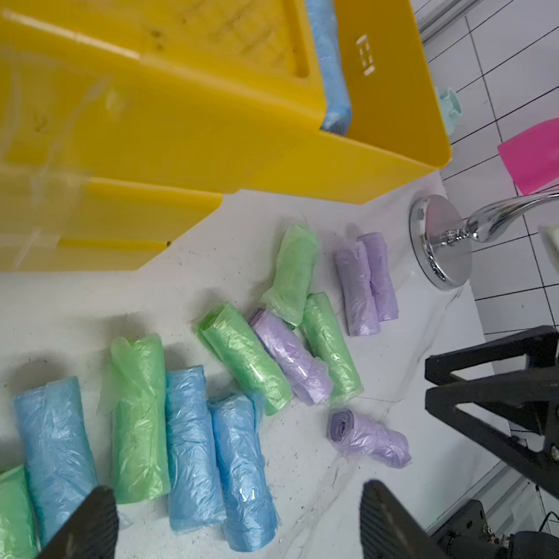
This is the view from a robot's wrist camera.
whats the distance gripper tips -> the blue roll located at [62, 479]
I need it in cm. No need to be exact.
19 cm.
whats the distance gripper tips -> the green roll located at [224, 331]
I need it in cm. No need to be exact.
23 cm.
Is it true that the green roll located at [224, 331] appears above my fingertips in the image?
Yes.
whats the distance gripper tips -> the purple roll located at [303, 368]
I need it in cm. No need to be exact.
29 cm.
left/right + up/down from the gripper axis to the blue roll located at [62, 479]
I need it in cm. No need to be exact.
Left 10 cm / down 12 cm.
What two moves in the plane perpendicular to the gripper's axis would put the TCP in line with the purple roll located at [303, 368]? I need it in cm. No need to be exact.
Right 7 cm / down 15 cm.
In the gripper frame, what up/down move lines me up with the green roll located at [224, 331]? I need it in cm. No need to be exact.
Down 10 cm.
